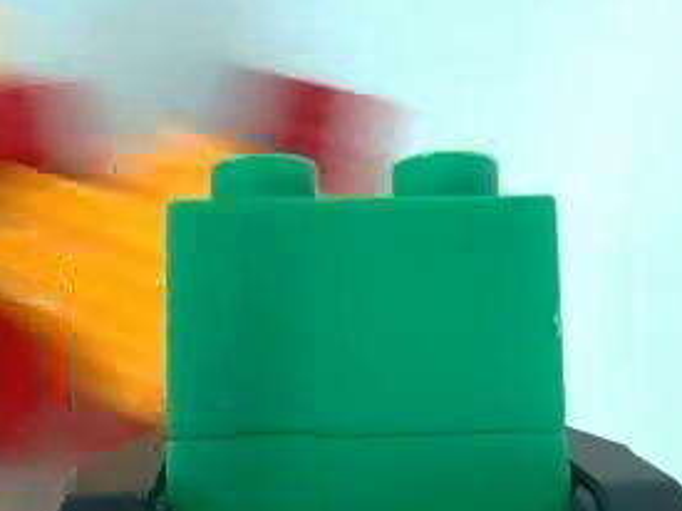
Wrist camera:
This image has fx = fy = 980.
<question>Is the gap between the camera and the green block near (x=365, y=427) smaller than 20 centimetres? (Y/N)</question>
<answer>Y.</answer>
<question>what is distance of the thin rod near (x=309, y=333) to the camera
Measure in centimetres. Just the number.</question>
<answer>Thin rod not found.</answer>
